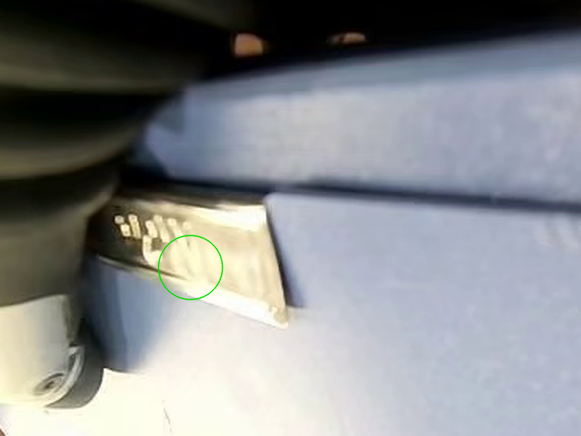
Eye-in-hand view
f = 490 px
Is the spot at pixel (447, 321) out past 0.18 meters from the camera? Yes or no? no
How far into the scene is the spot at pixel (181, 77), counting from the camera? Estimated at 0.081 meters.
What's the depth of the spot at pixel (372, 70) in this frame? Roughly 0.086 meters from the viewpoint.
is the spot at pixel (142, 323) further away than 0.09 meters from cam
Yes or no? yes
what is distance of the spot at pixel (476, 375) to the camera 0.066 meters, roughly.
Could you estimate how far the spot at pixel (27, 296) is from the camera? Depth: 0.106 meters.
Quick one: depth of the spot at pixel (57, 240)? 0.099 meters or so.
